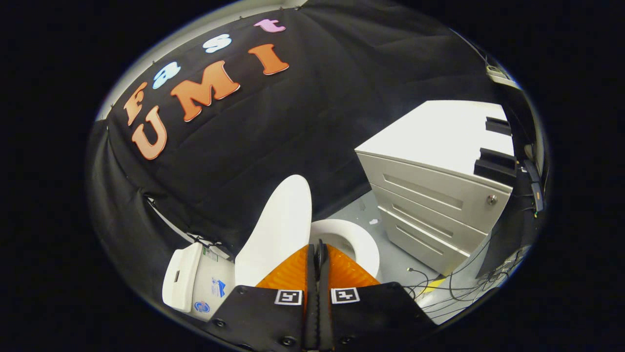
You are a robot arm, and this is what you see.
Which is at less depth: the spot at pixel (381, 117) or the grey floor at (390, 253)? The grey floor at (390, 253).
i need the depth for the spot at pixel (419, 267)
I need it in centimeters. About 67.2 cm.
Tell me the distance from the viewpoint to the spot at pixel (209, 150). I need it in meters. About 0.880 m.
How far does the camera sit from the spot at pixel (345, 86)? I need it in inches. About 39.3 in.
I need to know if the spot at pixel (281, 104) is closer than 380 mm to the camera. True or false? False.
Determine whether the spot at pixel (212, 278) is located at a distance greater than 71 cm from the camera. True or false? False.
